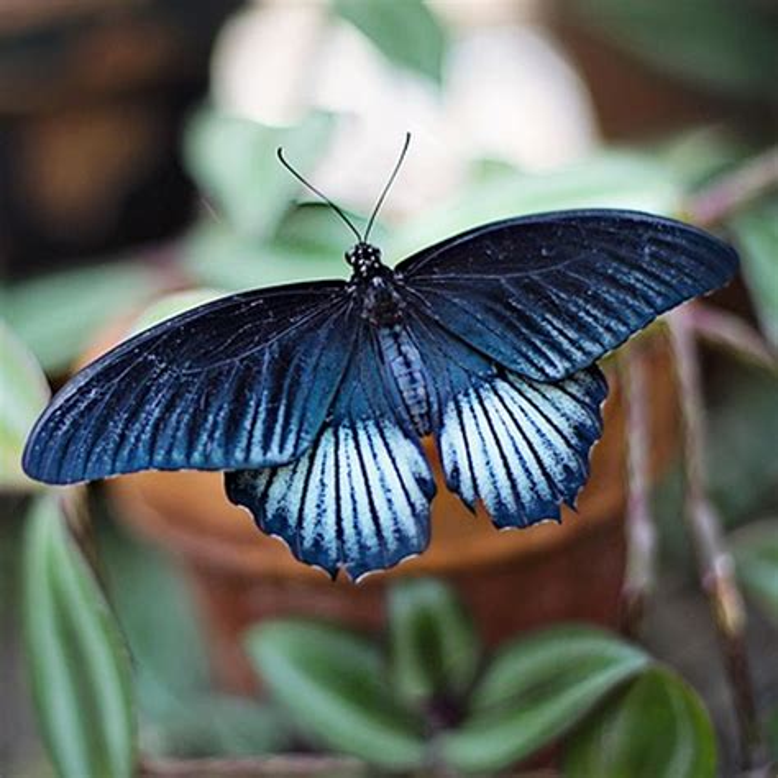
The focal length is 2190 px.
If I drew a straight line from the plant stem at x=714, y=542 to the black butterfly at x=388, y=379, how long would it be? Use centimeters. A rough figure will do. Around 10 centimetres.
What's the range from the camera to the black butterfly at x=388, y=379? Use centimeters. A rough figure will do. Around 37 centimetres.
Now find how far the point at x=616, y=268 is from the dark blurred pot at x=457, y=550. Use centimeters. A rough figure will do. Around 13 centimetres.
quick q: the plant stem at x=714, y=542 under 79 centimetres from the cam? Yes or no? Yes.
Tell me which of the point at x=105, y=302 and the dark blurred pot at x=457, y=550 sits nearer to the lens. The dark blurred pot at x=457, y=550.
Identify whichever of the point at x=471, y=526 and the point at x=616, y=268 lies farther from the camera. The point at x=471, y=526.
